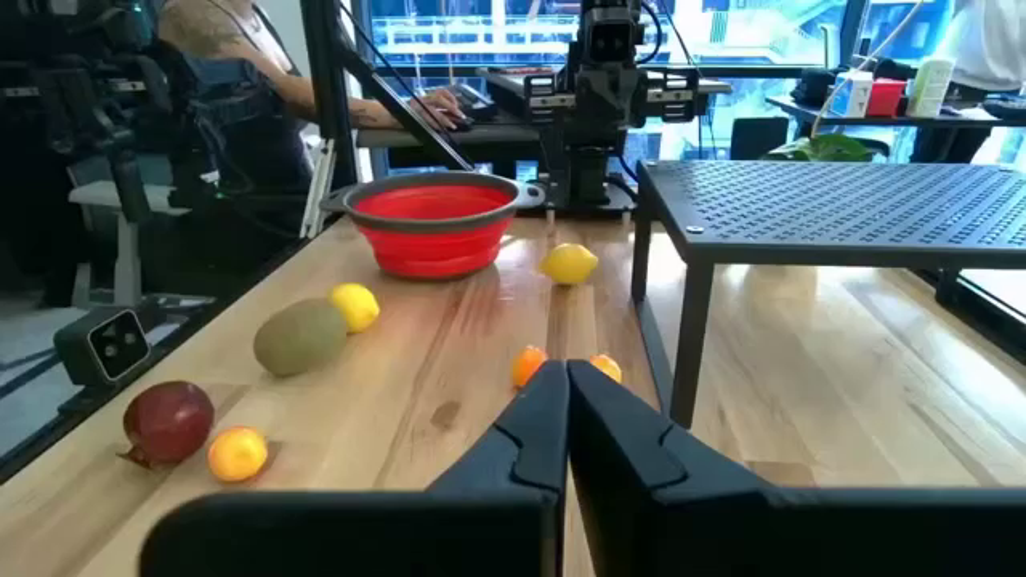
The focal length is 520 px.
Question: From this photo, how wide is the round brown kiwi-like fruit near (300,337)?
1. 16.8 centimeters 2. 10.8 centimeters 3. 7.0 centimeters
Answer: 3.

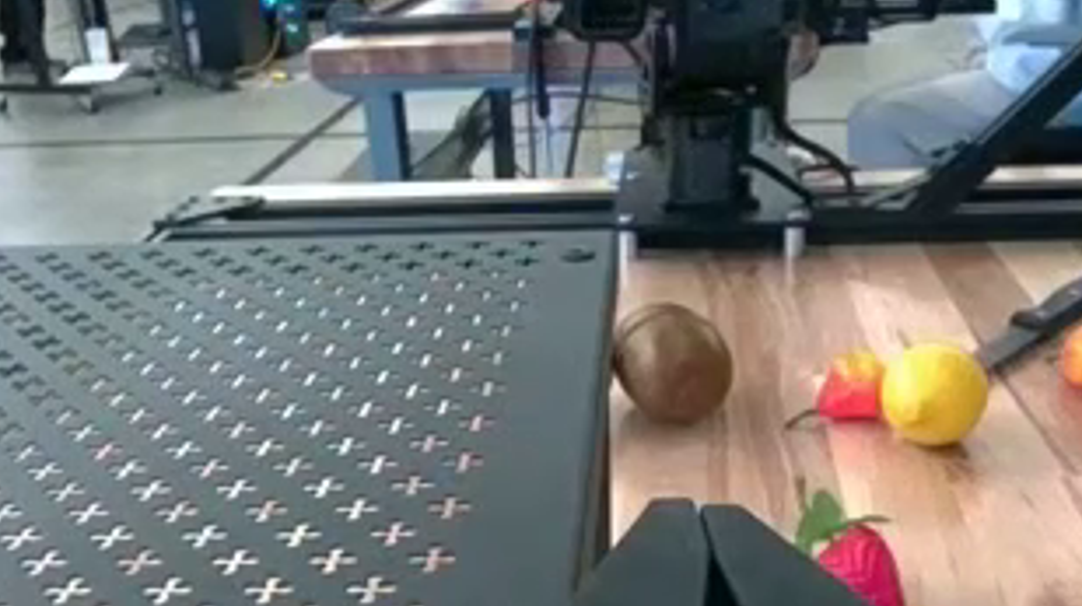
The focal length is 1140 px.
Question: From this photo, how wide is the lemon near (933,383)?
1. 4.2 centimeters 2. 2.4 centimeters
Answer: 1.

